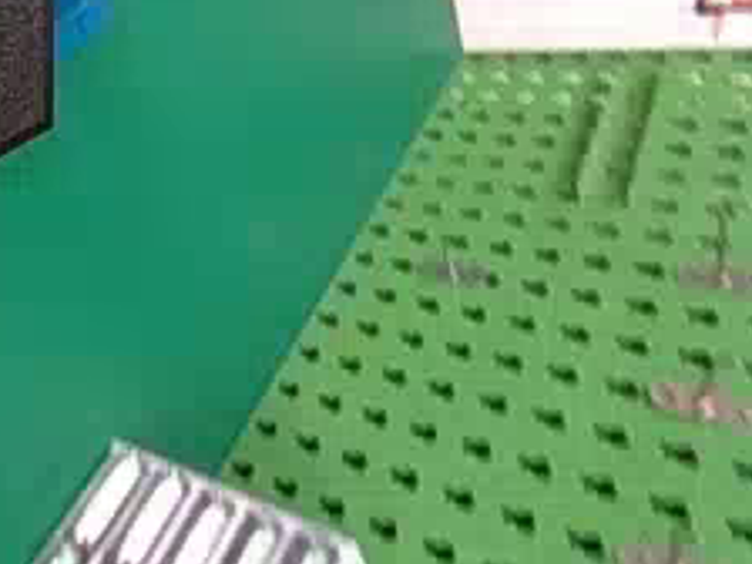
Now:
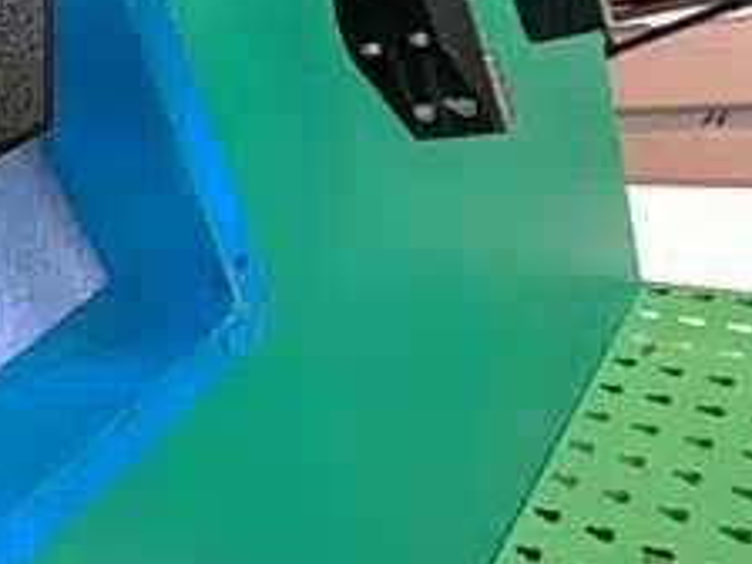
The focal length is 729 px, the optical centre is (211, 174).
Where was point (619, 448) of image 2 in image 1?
[434, 175]
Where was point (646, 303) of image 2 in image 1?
[464, 68]
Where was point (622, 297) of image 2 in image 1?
[445, 65]
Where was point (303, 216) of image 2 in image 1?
out of view
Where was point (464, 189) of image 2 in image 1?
out of view
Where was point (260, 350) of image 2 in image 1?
[122, 74]
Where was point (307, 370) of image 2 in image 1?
[164, 95]
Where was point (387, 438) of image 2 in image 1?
[238, 158]
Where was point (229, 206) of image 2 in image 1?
out of view
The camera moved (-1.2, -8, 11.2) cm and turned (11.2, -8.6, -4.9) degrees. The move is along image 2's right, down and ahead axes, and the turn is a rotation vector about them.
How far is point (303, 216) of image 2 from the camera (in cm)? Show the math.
Match in image 1: out of view, so can't triangulate
Depth ≈ 48.9 cm
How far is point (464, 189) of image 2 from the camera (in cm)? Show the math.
Match in image 1: out of view, so can't triangulate
Depth ≈ 63.9 cm
